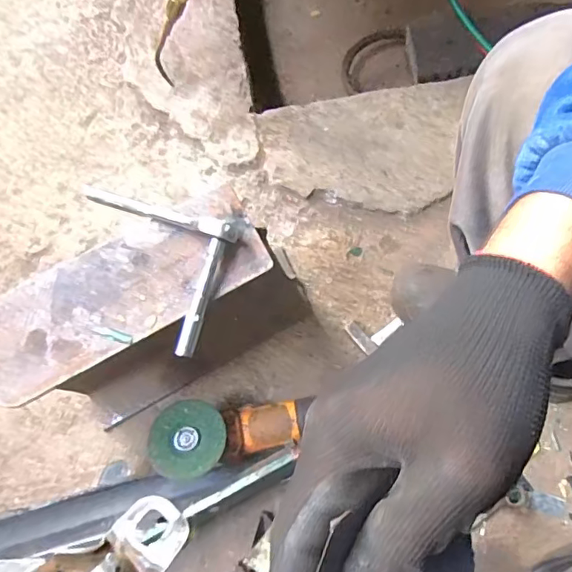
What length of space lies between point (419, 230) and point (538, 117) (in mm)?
515

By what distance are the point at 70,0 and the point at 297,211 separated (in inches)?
25.05

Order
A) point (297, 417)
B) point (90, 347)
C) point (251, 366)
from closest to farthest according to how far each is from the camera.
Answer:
point (90, 347), point (297, 417), point (251, 366)

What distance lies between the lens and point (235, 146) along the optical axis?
2.938 feet

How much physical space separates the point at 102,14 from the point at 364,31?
567 millimetres

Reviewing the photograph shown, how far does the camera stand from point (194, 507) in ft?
2.14

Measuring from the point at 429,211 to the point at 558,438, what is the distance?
398 mm

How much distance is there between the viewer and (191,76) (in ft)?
3.10

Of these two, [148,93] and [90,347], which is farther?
[148,93]

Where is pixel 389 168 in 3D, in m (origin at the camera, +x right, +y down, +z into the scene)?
(0.185, -0.203, 0.845)

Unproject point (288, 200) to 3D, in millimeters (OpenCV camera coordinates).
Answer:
(13, -146, 861)

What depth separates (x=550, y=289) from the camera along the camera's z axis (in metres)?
0.19

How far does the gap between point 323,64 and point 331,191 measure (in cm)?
38.1

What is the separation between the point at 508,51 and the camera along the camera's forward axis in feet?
1.08

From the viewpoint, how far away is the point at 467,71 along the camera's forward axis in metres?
0.91

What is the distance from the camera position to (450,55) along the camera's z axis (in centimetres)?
92.6

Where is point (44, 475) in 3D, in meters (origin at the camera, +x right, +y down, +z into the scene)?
(-0.338, 0.272, 0.802)

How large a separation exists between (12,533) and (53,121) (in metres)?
0.67

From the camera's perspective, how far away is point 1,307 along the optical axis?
23.61 inches

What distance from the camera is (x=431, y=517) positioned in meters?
0.18

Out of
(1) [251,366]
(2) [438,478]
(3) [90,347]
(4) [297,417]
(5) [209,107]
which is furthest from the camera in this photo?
(5) [209,107]

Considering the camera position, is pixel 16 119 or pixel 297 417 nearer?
pixel 297 417

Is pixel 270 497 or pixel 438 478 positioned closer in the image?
pixel 438 478
